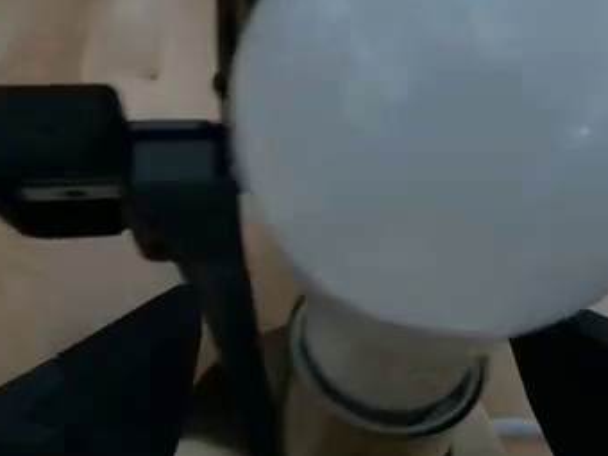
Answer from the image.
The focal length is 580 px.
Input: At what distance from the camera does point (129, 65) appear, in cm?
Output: 32.2 centimeters
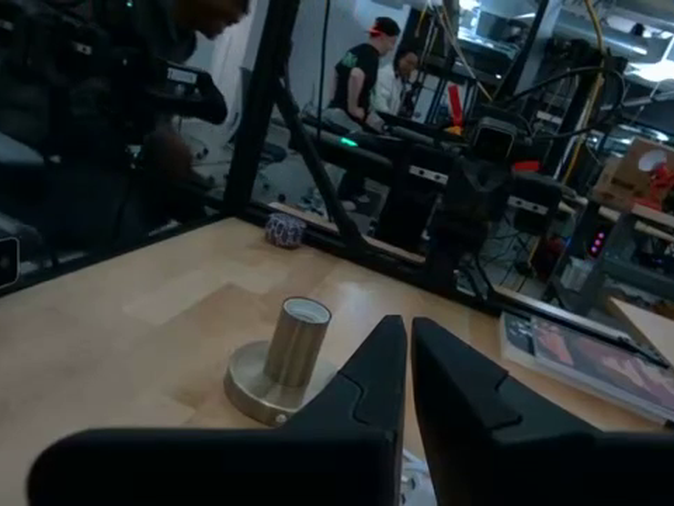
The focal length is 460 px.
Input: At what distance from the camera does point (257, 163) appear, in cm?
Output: 74.7 centimeters
